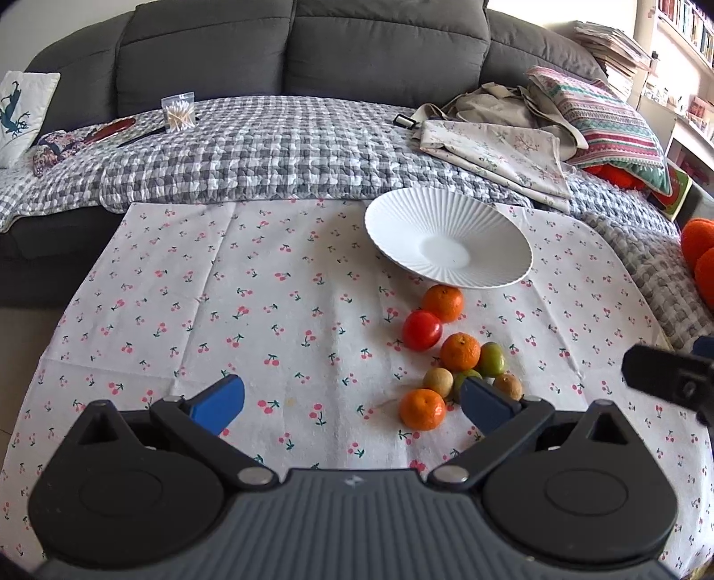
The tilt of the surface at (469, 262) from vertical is 76°.
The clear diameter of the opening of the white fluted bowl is 19.6 centimeters.
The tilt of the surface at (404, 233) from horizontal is 24°.
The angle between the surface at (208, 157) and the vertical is 65°.
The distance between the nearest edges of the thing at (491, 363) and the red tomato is 4.1 centimeters.
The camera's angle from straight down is 45°.
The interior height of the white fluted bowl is 3.4 centimeters.
